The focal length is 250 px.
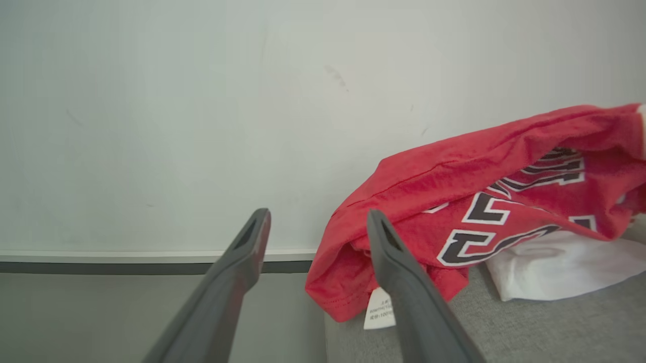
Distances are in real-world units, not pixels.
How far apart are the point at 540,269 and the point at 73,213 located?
0.70 metres

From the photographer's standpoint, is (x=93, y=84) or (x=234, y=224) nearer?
(x=93, y=84)

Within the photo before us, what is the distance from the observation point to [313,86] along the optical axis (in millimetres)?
378

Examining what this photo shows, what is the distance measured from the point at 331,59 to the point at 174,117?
0.856ft

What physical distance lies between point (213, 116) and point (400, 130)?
0.31 meters

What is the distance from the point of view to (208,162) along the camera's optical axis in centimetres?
43.4

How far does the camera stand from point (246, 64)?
356mm

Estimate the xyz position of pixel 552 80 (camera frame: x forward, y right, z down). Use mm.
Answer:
(388, 381, -200)

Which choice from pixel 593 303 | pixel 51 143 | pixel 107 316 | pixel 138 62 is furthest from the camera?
pixel 107 316

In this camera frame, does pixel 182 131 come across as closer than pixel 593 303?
No

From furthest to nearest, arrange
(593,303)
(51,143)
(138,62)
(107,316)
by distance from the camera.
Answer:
(107,316) > (51,143) > (138,62) > (593,303)

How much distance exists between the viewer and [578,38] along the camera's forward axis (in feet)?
1.16

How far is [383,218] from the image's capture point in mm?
102

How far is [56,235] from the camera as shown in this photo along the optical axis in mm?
497

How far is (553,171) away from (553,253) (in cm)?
5.0

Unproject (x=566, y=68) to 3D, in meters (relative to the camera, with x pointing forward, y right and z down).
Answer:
(0.378, 0.398, -0.216)

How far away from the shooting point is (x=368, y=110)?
40.3cm

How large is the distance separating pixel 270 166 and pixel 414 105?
0.27 meters

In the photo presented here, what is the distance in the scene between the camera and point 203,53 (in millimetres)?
344

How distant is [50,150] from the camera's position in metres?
0.40

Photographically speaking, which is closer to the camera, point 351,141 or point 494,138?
point 494,138

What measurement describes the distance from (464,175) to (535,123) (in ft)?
0.15

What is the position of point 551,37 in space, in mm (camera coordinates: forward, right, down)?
(353, 349, -251)
